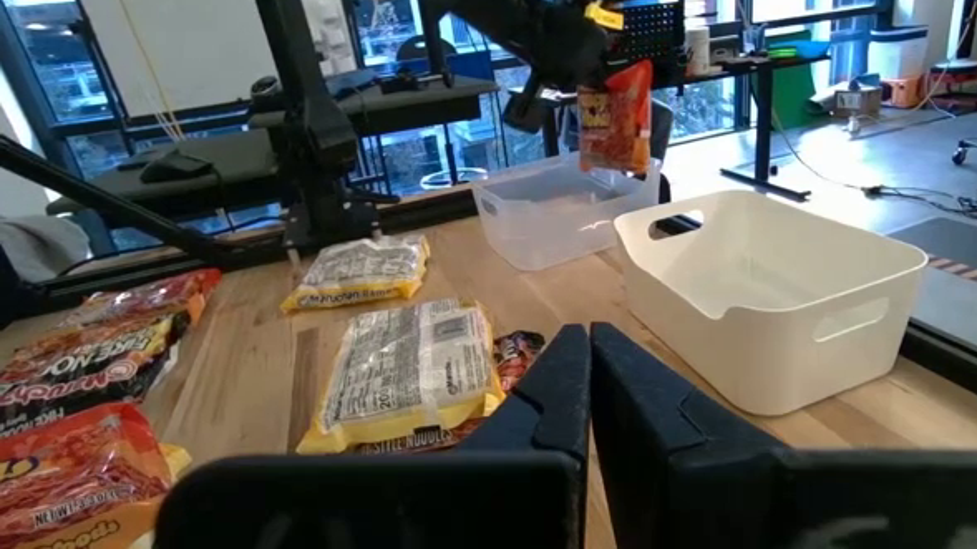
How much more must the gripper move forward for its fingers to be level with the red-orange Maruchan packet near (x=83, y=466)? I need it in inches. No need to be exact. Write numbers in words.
five inches
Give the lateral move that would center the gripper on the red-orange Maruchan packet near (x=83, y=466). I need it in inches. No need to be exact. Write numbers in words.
nine inches left
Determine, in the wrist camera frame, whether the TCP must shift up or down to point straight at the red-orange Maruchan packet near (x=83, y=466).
down
